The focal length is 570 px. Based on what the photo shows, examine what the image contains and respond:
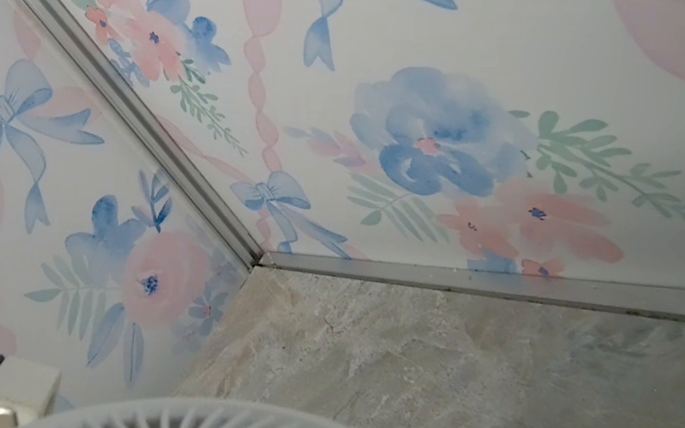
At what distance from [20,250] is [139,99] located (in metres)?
0.246

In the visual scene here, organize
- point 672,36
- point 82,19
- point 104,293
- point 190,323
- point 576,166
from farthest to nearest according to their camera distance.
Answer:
point 190,323
point 104,293
point 82,19
point 576,166
point 672,36

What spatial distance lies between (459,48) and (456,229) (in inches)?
7.43

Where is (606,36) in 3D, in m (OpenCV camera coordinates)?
(0.144, -0.097, 0.374)

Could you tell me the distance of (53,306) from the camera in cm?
69.5

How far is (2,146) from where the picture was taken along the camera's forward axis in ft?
2.121

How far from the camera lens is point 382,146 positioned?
0.548 m

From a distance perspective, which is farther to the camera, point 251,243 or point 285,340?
point 251,243

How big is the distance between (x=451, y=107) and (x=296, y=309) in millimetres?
356

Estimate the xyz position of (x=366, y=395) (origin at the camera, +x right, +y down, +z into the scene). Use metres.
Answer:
(0.015, 0.161, 0.586)

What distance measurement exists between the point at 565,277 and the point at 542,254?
26 millimetres

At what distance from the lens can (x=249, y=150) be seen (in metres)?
0.676

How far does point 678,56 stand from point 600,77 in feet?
0.128

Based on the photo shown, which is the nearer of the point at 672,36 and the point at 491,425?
the point at 672,36

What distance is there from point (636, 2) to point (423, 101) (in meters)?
0.159

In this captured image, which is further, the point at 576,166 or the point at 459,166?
the point at 459,166

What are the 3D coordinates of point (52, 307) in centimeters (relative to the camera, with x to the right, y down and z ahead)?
(-38.2, 11.9, 69.3)

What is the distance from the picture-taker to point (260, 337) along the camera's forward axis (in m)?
0.734

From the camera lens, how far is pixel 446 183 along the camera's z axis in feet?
1.745

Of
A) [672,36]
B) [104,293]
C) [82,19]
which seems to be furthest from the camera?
[104,293]

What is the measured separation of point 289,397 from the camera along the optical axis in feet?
2.088

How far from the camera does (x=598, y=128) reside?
1.383ft

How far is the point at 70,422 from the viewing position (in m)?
0.087
